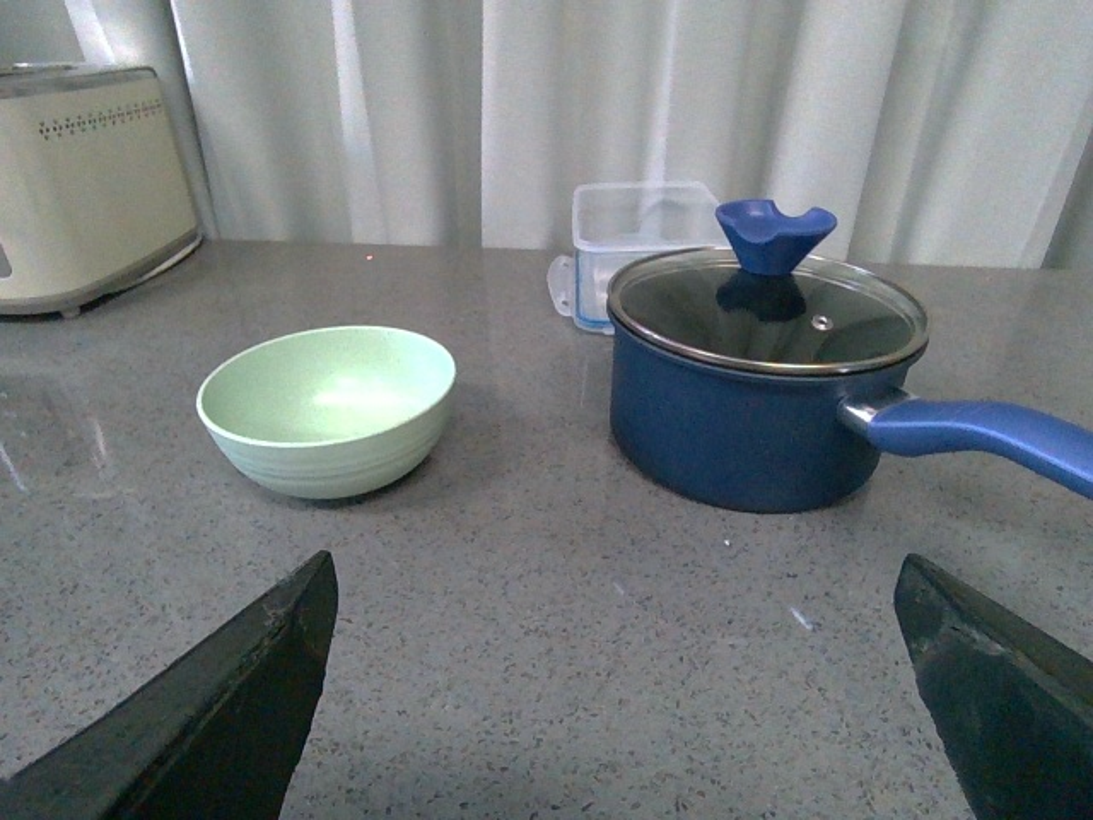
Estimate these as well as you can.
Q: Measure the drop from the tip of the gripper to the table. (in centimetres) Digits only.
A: 15.4
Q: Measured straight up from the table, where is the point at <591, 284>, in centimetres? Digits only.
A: 4.1
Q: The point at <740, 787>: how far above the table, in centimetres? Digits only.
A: 0.0
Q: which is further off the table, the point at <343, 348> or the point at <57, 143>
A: point at <57, 143>
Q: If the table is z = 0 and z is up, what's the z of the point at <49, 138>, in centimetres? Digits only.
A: 13.9
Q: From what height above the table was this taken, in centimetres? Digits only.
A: 22.5
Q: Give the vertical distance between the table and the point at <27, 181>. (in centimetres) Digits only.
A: 11.2
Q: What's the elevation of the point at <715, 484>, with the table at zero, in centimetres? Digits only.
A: 1.7
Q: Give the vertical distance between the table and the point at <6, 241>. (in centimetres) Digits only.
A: 6.9
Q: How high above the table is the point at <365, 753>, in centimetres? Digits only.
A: 0.0
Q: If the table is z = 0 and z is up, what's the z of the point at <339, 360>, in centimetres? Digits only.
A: 3.8
